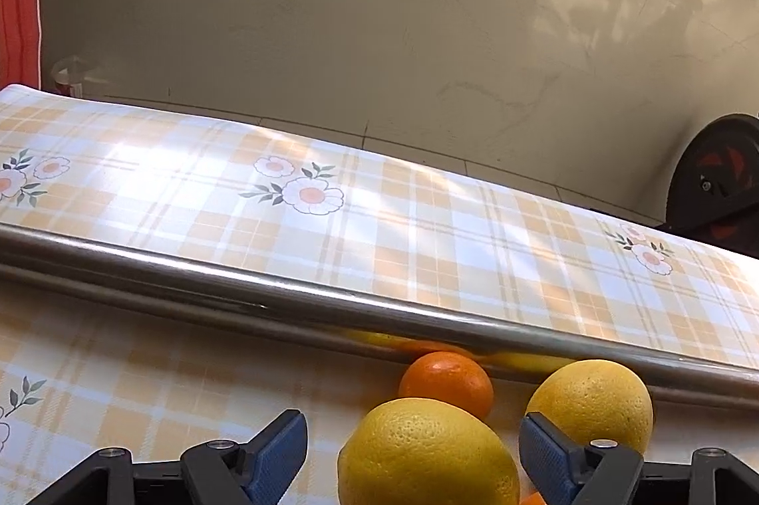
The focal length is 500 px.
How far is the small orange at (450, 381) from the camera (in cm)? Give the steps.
Real span ≈ 3.8 cm
Opposite edges: (406, 369), (493, 393)
Apparent span = √((493 - 406)² + (393 - 369)²) = 90 px
Depth = focal length · real span / apparent span = 500 · 3.8 / 90 = 21.1 cm
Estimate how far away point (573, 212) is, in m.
0.395
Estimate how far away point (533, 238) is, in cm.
34.4
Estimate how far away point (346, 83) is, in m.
1.244
